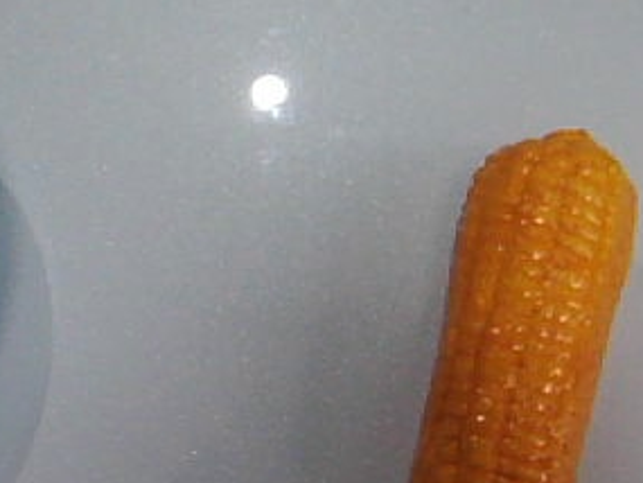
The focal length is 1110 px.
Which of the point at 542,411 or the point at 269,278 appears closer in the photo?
the point at 542,411

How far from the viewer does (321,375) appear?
310mm

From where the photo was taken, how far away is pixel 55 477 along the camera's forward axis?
31.3 centimetres

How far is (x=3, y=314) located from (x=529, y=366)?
0.538ft

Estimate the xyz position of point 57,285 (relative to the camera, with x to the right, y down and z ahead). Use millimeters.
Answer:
(-78, 13, 335)

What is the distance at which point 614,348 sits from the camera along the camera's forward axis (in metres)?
0.30

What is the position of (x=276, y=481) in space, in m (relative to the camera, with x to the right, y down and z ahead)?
(-0.012, 0.066, 0.302)

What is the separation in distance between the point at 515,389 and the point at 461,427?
1.5 centimetres

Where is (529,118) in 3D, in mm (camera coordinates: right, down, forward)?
(61, -36, 327)

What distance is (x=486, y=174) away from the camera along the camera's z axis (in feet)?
0.92

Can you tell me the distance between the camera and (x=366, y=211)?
326mm

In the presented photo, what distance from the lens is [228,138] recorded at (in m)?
0.34

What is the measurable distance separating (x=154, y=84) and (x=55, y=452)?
4.62 inches

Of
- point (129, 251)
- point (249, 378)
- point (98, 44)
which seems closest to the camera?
point (249, 378)

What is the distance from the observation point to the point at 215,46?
0.35 m

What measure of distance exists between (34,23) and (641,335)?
216mm

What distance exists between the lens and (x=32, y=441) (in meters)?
0.32

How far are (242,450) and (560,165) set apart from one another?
0.12 meters

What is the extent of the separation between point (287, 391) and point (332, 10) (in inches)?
4.82

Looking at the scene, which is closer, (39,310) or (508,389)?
(508,389)

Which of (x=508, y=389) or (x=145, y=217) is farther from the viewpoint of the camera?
(x=145, y=217)

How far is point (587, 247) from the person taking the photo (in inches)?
10.24

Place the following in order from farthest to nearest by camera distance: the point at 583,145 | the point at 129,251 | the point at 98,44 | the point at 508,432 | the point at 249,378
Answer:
the point at 98,44
the point at 129,251
the point at 249,378
the point at 583,145
the point at 508,432
